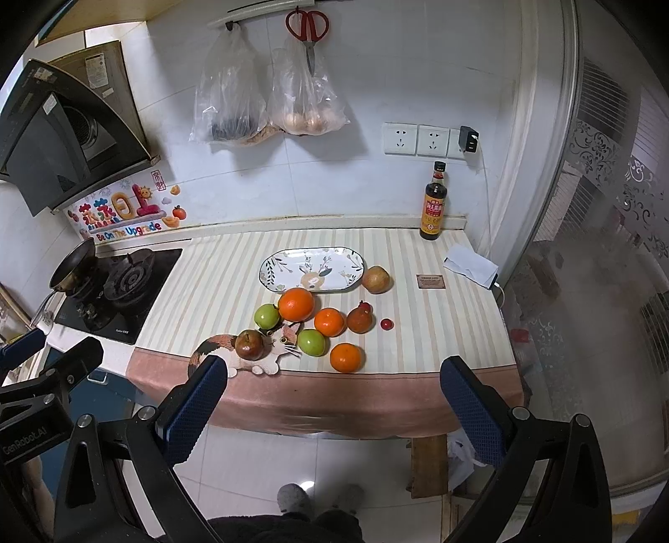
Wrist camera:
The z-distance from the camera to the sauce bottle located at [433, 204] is 67 cm.
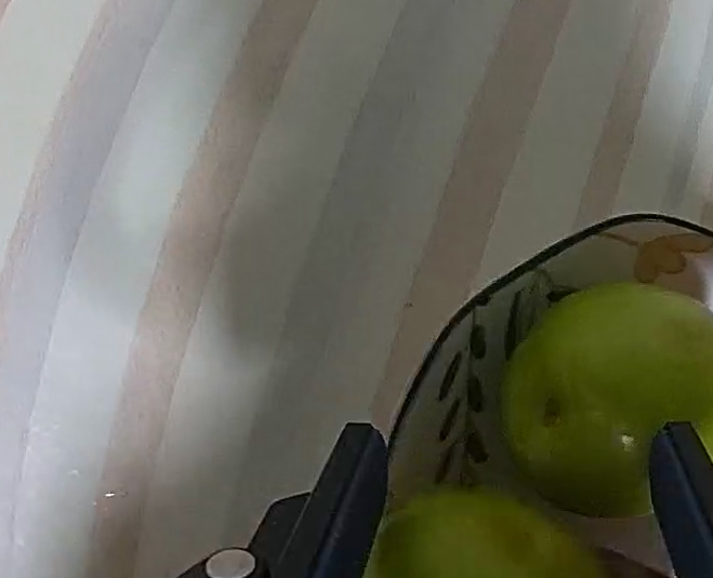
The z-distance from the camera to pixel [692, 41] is 18 cm.
